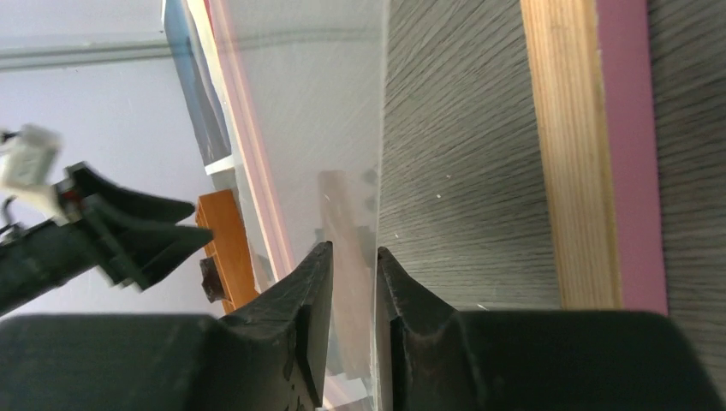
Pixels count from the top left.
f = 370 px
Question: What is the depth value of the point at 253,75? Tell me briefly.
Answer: 31.4cm or so.

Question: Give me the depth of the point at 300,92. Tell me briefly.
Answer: About 24.6cm.

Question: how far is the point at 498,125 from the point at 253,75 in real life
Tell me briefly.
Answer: Just about 25.1cm.

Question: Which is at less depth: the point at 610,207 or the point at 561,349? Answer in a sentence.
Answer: It looks like the point at 561,349 is nearer.

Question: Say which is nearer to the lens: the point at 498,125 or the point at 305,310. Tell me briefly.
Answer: The point at 305,310, it seems.

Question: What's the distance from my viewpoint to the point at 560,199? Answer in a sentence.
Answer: It's roughly 8.8cm from the lens.

